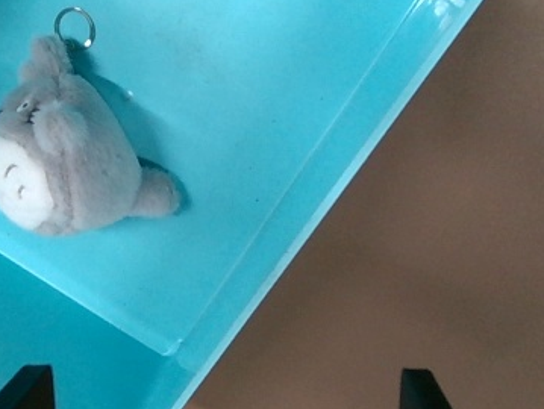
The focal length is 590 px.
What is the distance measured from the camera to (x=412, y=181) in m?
0.345

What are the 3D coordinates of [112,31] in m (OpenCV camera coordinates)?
(-0.093, -0.102, 0.337)

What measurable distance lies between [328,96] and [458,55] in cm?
7.4

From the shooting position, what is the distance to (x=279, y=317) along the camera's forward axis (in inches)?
15.49

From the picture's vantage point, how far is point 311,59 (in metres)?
0.327

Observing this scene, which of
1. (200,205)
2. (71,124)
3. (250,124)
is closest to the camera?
(71,124)

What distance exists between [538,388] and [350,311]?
13.0cm

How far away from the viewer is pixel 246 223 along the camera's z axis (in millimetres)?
370

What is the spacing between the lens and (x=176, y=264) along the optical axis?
0.389 metres

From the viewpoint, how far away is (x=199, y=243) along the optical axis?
38.0 cm

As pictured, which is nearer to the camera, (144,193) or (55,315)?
(144,193)

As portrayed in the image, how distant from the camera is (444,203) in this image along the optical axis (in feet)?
1.138

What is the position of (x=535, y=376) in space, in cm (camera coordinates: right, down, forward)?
(16.8, 10.9, 38.0)

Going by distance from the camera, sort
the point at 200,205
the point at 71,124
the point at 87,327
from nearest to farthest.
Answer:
the point at 71,124 → the point at 200,205 → the point at 87,327

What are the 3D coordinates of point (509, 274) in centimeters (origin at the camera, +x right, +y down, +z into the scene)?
(14.3, 4.2, 35.7)

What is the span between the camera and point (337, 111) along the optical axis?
335mm

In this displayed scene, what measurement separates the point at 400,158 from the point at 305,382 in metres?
0.172

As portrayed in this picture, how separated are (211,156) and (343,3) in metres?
0.118

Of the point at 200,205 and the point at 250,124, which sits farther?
the point at 200,205

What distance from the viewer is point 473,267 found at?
0.359m

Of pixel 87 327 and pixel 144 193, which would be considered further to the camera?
pixel 87 327

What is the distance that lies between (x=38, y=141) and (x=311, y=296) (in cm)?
19.3

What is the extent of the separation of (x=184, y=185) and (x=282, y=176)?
63mm
